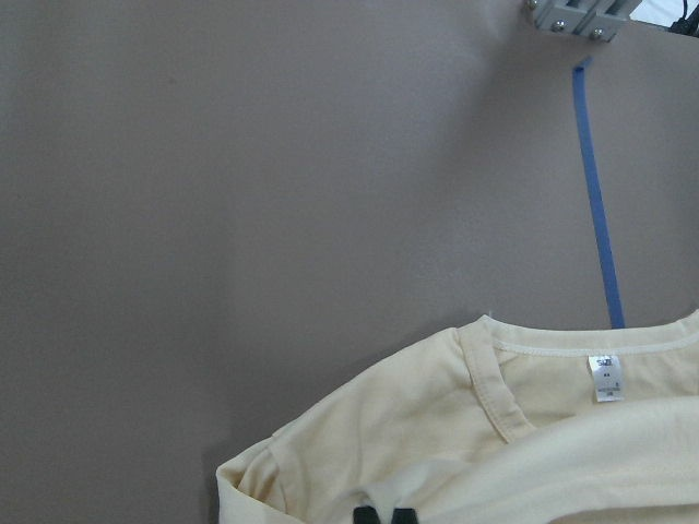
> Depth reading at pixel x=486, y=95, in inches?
~13.7 inches.
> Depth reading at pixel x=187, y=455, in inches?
~9.4 inches.
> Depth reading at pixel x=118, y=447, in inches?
~9.2 inches.
